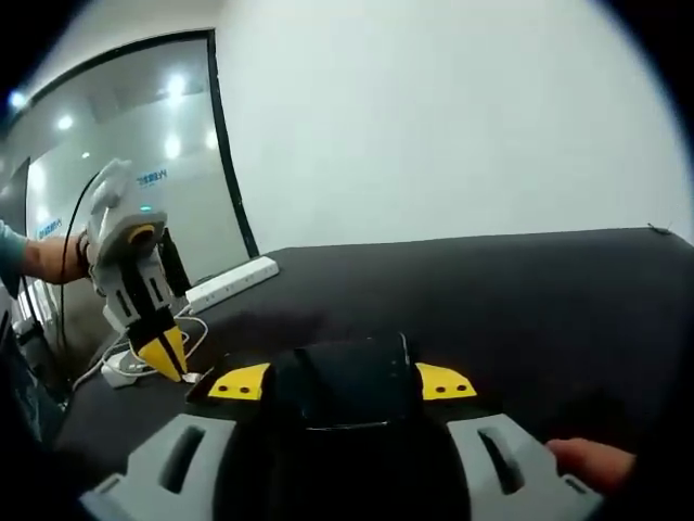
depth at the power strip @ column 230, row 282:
404 mm
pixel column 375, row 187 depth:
449 mm
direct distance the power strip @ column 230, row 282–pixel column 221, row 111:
1060 mm
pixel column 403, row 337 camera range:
123 mm
